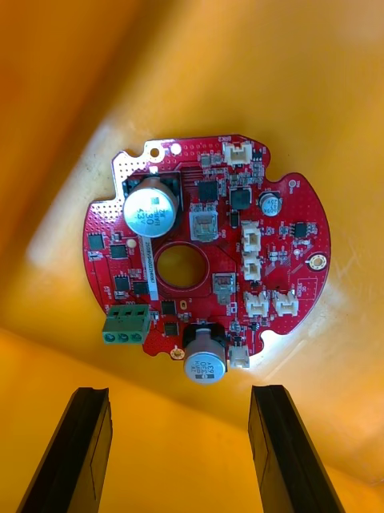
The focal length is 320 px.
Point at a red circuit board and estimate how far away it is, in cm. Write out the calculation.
Location: (290, 260)
Edge pixels: (83, 246), (329, 244)
Apparent size = sqrt((329 - 83)**2 + (246 - 244)**2) = 246 px
Physical size ~ 9.0 cm
Distance from the camera = focal length * physical size / apparent size = 320 * 9.0 / 246 = 11.7 cm
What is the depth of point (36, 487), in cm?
7.2
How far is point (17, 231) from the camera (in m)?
0.12
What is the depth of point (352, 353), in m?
0.16
